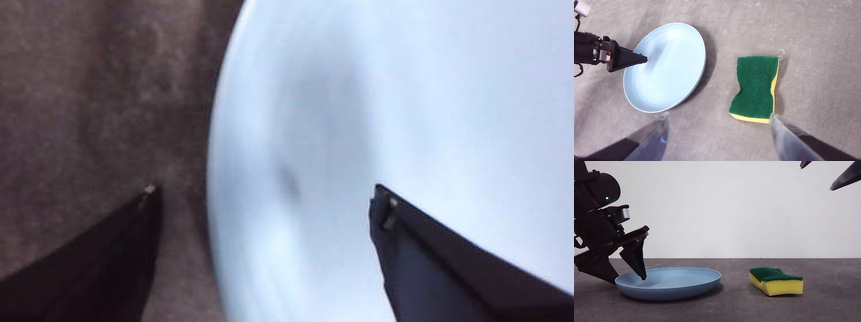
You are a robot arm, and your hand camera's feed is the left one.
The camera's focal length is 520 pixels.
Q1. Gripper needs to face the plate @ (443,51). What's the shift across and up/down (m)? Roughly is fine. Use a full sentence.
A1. For a straight-on approach to the plate @ (443,51), shift the end effector 0.06 m to the right and 0.03 m up.

